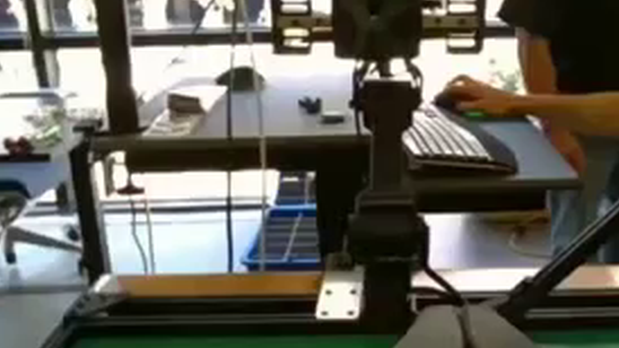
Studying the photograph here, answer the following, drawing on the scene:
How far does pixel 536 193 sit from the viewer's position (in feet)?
3.737

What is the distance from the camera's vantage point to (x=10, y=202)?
3.001 metres

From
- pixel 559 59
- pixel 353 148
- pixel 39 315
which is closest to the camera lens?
pixel 353 148

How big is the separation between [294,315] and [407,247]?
6.54 inches

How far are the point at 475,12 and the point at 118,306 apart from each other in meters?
0.563

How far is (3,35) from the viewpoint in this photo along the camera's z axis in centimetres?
353.1

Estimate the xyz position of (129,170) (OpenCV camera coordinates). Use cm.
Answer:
(-28.2, -0.4, 121.1)

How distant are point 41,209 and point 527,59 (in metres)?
2.455

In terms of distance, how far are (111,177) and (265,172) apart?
0.270m

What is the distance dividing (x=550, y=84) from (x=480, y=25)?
984 millimetres

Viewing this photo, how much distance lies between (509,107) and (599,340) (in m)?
0.721

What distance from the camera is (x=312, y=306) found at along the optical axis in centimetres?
89.2

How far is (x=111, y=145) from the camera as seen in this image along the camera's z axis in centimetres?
119.4

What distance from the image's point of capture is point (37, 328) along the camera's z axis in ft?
8.944

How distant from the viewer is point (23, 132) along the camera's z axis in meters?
2.206

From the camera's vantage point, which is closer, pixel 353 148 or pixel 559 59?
pixel 353 148

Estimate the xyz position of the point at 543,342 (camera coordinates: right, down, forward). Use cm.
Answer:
(26.4, 19.0, 79.5)

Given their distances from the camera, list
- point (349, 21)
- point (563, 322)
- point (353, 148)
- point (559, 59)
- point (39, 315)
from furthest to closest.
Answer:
point (39, 315), point (559, 59), point (353, 148), point (563, 322), point (349, 21)

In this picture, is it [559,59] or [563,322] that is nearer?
[563,322]

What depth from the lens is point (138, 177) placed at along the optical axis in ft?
4.216

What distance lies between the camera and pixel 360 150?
1128mm

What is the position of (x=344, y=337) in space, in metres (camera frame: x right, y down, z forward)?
(0.042, 0.189, 0.836)

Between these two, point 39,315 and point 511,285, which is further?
point 39,315
